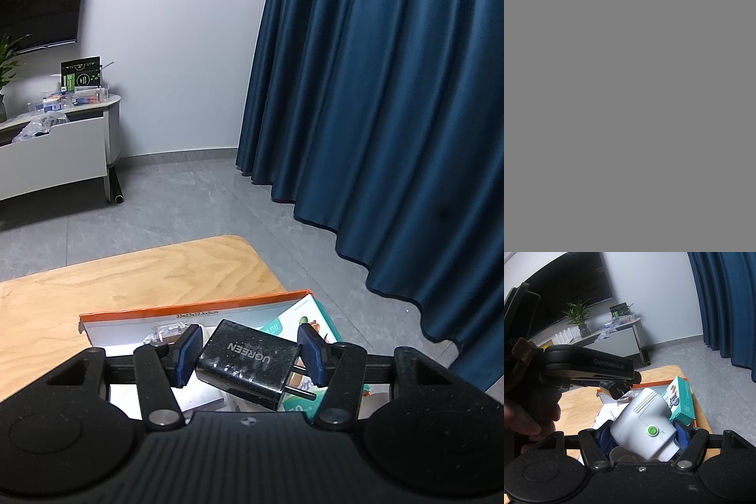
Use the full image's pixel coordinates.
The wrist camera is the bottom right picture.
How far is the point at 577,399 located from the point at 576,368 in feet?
1.363

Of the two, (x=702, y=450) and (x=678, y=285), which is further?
(x=678, y=285)

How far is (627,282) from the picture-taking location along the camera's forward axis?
52.14 inches

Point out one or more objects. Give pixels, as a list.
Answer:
- carton (682, 403)

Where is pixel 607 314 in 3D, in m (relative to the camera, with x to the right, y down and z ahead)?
(-0.267, -0.715, 1.522)

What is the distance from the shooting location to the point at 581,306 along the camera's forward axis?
1.266 m

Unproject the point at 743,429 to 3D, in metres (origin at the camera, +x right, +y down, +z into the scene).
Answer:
(0.566, 0.247, 0.525)

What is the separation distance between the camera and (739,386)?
777 mm

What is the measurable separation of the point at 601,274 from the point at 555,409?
1.589m

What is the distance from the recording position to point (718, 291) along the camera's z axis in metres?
0.841

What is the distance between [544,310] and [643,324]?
4.007ft

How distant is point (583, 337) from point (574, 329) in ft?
0.932

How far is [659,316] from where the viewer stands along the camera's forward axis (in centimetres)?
150.9

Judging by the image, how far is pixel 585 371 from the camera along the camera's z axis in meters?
0.104

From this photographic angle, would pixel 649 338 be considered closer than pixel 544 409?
No

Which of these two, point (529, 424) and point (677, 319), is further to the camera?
point (677, 319)

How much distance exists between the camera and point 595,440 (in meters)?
0.092

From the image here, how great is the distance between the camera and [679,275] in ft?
4.013
